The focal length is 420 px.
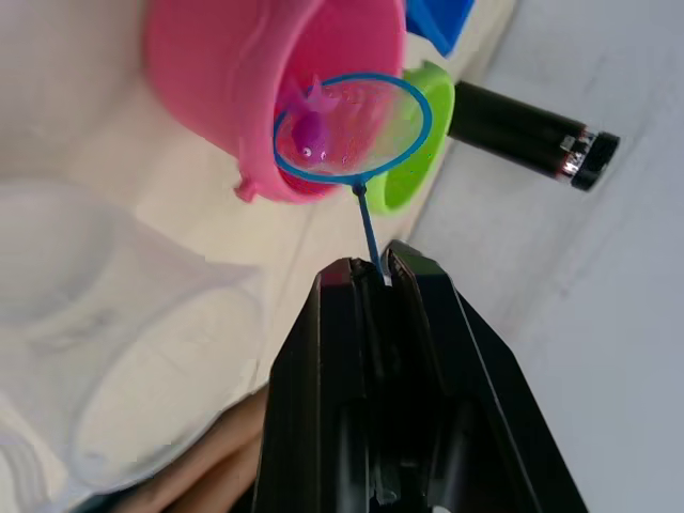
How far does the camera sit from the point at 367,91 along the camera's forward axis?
0.187 metres

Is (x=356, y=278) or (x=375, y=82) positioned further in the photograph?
(x=375, y=82)

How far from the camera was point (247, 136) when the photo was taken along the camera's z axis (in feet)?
0.492

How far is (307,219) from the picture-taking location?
0.399 meters

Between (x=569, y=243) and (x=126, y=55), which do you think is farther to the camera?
(x=569, y=243)

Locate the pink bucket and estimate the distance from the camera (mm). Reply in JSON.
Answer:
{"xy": [258, 87], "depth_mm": 137}

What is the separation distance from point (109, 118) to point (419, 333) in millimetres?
181

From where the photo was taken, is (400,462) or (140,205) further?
(140,205)

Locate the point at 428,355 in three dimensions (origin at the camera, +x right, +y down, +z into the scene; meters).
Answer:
(0.012, 0.015, 0.061)

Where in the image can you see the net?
(352, 126)

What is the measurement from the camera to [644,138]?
0.628 m

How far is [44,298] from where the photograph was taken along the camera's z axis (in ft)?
0.603

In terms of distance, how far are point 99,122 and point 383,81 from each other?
0.413 ft

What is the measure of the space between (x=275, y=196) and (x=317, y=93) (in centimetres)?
4.7

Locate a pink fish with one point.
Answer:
(309, 129)

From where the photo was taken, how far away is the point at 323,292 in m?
0.072

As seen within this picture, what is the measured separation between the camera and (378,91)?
0.187 meters

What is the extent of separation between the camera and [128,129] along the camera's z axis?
0.194 meters

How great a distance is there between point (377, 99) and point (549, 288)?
66.0cm

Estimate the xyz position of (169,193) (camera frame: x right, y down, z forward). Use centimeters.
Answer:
(-9.4, -3.2, 22.7)
